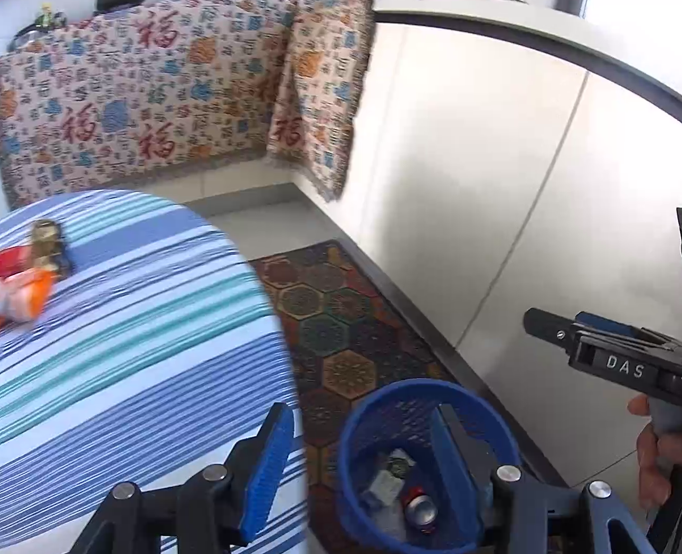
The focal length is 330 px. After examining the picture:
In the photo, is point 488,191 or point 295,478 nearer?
point 295,478

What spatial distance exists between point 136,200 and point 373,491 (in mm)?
552

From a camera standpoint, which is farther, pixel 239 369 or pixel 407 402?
pixel 407 402

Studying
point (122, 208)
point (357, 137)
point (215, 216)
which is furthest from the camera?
point (215, 216)

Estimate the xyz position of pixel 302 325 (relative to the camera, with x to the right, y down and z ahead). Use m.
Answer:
(-0.098, 0.121, 0.805)

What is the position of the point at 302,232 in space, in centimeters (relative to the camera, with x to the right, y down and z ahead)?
(-13.5, -16.0, 113.8)

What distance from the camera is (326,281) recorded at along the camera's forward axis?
0.95 meters

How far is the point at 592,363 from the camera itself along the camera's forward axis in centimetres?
13.2

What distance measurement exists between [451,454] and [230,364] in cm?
13.8

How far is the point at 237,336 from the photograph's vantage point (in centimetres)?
19.6

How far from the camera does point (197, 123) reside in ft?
2.81

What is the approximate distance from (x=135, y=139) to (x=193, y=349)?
0.92 m

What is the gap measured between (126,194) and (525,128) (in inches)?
23.14

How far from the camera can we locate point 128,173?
0.81 meters

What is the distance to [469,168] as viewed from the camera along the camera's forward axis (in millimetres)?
553

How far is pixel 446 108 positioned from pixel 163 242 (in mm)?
551

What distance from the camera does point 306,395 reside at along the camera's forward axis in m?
0.65

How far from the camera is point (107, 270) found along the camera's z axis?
228 mm

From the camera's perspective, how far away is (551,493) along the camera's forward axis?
0.186 feet

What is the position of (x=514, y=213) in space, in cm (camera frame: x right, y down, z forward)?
(29.2, -11.8, 49.4)

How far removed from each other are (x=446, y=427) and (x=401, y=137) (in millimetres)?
703

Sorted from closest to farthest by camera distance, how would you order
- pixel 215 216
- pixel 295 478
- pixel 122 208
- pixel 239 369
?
pixel 295 478 → pixel 239 369 → pixel 122 208 → pixel 215 216

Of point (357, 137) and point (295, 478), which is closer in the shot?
point (295, 478)
